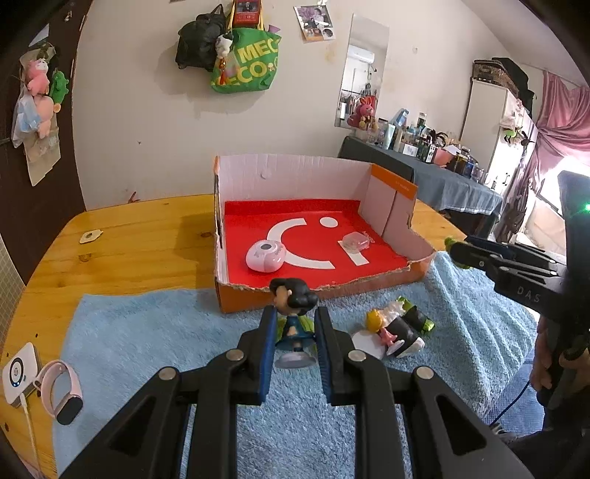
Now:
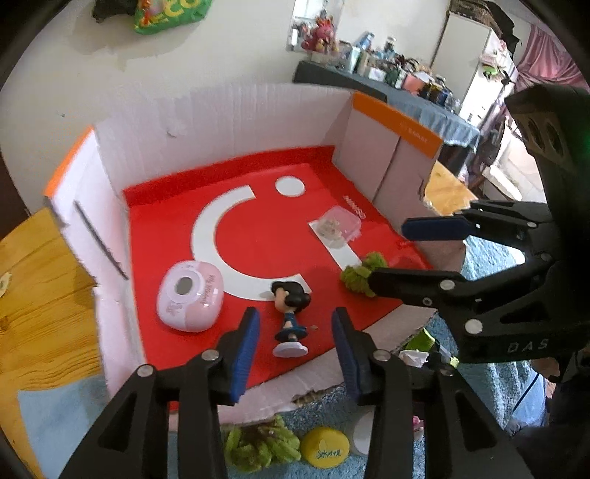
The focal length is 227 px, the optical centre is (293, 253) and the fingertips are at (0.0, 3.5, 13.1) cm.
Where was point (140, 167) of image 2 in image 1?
[239, 190]
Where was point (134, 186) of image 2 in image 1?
[233, 201]
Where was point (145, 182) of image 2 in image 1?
[240, 201]
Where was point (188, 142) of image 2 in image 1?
[271, 183]
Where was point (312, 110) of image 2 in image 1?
[346, 176]
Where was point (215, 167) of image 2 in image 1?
[284, 202]
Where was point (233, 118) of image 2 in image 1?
[298, 175]
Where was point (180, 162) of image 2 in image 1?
[263, 194]
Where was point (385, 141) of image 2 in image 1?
[388, 194]
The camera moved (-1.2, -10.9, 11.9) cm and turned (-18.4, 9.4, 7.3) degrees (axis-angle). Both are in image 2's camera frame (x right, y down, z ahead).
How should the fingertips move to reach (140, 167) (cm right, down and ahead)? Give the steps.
In image 1: (239, 190)
Lens distortion: too large to triangulate
Estimated depth ≈ 17.2 cm
Right of the camera ≈ -14.9 cm
Down from the camera ≈ -8.3 cm
Offset = (right, down, depth) - fingertips = (-14.9, -8.3, 17.2) - (0.0, 3.5, 13.1) = (-14.9, -11.8, 4.1) cm
If I closed now, would that point be between the fingertips? no
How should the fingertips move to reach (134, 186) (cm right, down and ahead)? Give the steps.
In image 1: (233, 201)
Lens distortion: too large to triangulate
Estimated depth ≈ 18.1 cm
Right of the camera ≈ -16.1 cm
Down from the camera ≈ -6.8 cm
Offset = (right, down, depth) - fingertips = (-16.1, -6.8, 18.1) - (0.0, 3.5, 13.1) = (-16.1, -10.3, 5.0) cm
If I closed now, would that point be between the fingertips? no
